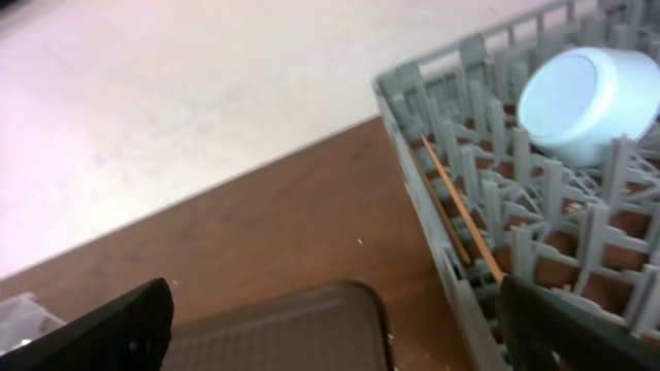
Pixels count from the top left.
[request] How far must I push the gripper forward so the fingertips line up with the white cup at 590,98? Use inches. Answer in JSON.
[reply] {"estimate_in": 8.9}
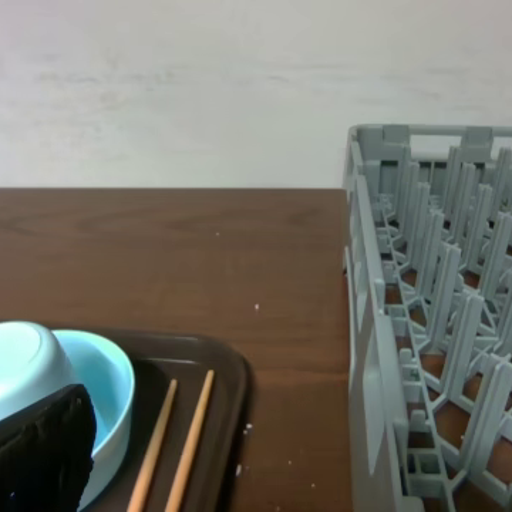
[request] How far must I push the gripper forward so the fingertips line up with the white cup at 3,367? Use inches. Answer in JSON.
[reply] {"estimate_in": 3.9}
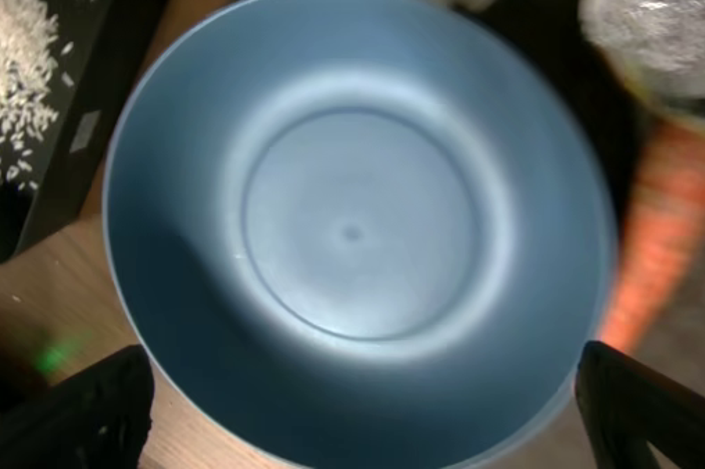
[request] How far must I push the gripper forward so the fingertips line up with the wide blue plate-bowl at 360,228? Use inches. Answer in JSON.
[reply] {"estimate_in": 4.9}
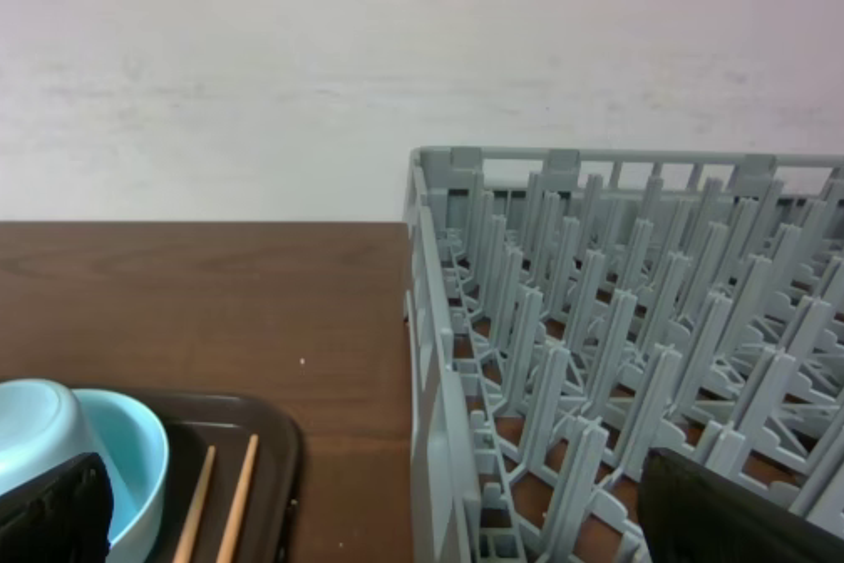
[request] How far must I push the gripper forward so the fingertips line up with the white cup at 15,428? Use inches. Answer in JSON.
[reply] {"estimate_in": 4.0}
